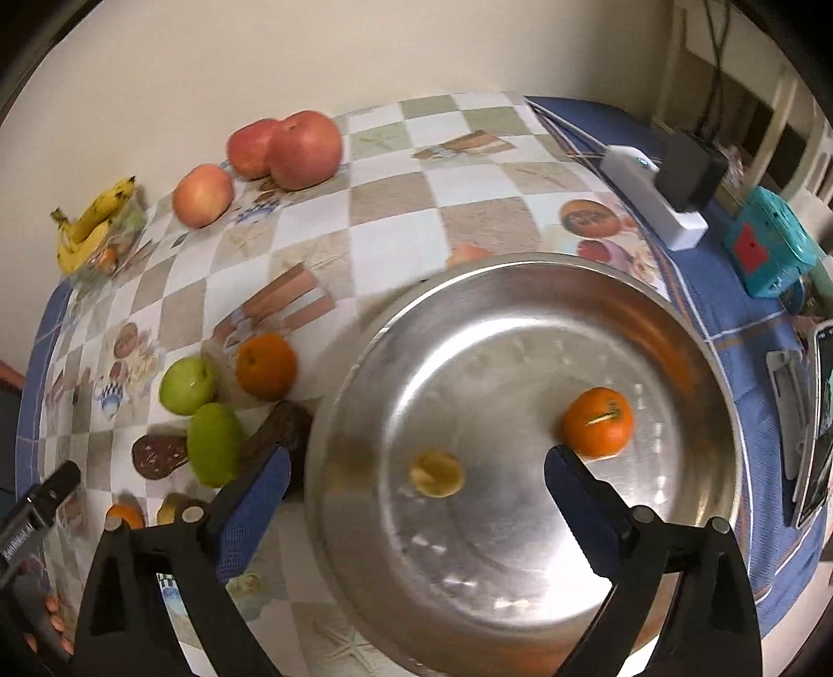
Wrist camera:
Between the white power strip and the small yellow fruit, the object deeper in the scene is the white power strip.
For the small yellow fruit, the width is 26 millimetres.
The picture puts the steel bowl at a depth of 127 millimetres.
The segment joining the small yellow fruit at pixel (437, 473) and the white power strip at pixel (656, 192) has a length of 274 millimetres.
